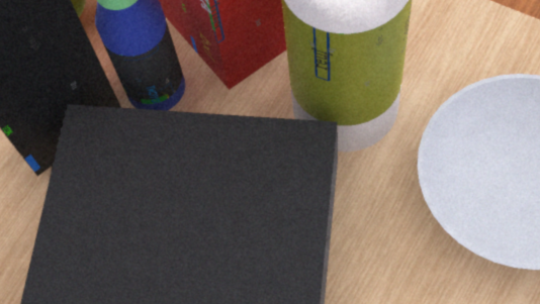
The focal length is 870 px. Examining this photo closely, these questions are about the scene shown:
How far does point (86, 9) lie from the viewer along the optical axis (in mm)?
692

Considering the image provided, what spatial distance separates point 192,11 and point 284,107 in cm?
9.9

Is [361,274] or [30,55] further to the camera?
[361,274]

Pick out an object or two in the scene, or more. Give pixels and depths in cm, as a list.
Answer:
- box (14, 41): 51.4 cm
- bowl (529, 171): 60.0 cm

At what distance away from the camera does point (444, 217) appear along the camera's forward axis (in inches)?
22.40

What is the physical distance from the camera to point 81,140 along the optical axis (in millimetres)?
569

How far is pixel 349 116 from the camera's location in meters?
0.573

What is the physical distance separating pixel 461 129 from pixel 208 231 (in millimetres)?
195

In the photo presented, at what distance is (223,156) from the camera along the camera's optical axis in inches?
21.92

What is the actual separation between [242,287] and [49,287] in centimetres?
11.8

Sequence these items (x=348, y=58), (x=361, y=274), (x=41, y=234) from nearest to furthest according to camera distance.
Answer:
1. (x=348, y=58)
2. (x=41, y=234)
3. (x=361, y=274)

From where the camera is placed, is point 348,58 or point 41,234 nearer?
point 348,58

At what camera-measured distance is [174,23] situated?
669mm

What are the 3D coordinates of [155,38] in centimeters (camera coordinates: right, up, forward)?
(-7.5, 7.4, 57.1)

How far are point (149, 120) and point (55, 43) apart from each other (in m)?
0.078

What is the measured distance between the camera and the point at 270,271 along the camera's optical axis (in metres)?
0.521

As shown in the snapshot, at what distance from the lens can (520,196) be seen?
23.33 inches

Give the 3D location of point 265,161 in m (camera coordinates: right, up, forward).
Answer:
(-0.003, -0.006, 0.553)
